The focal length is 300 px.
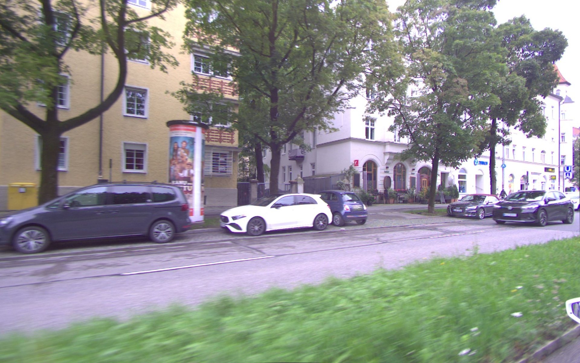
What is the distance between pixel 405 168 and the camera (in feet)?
95.4

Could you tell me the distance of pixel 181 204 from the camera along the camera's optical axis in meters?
8.99

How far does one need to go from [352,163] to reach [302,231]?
50.9 feet

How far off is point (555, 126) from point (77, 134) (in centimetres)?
6261

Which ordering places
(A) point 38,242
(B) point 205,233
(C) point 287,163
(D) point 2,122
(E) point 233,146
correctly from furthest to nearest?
1. (C) point 287,163
2. (E) point 233,146
3. (D) point 2,122
4. (B) point 205,233
5. (A) point 38,242

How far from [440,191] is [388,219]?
16416 mm

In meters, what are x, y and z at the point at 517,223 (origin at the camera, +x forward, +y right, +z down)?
(13.22, 10.00, 1.68)

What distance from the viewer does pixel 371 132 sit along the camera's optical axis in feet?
89.8

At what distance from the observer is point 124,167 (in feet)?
55.3

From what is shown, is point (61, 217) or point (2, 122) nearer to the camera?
point (61, 217)

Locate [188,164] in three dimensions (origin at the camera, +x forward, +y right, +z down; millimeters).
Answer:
(11375, -3951, -705)

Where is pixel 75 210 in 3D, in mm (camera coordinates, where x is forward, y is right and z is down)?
(7643, -5562, 657)

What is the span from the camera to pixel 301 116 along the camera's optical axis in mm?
13128

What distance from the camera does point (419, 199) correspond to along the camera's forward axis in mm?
27911

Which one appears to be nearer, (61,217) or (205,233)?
(61,217)

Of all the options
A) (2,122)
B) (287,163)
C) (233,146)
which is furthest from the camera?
(287,163)

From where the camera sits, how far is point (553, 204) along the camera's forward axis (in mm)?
13673

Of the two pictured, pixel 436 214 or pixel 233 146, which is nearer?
pixel 436 214

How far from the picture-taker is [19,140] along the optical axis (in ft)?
47.2

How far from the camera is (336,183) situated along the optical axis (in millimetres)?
24748

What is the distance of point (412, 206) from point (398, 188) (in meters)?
6.41

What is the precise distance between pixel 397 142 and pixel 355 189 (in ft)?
20.4

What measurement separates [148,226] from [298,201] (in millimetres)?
5074
